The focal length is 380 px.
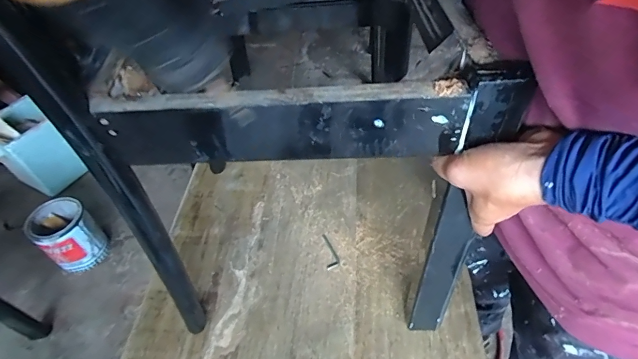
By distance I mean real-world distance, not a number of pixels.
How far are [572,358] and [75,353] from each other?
4.086ft

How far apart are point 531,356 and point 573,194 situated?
0.288 m

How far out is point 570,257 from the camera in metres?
0.362

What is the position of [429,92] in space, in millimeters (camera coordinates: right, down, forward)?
(88, -69, 305)

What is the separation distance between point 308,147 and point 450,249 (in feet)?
0.724

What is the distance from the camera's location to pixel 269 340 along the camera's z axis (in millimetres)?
607

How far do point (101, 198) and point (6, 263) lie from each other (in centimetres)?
37.6

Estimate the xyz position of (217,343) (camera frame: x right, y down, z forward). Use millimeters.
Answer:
(-162, 260, 609)

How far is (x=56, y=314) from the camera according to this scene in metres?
1.193

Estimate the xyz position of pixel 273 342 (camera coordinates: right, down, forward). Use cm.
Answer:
(-7.1, 25.8, 60.4)

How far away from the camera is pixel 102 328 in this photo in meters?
1.158

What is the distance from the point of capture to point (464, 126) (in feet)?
1.058

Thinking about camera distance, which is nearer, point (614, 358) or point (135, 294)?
point (614, 358)

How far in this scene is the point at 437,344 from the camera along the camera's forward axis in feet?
1.897

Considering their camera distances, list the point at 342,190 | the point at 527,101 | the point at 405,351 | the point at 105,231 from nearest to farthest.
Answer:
the point at 527,101
the point at 405,351
the point at 342,190
the point at 105,231

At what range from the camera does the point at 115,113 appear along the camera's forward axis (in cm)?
33.2

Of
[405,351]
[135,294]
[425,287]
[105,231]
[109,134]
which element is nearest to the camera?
[109,134]

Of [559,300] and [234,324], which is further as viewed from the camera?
[234,324]

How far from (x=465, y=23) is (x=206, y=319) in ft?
1.855

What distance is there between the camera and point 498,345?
102.6 centimetres

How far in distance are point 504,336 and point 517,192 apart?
0.930 m

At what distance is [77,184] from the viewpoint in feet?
5.150
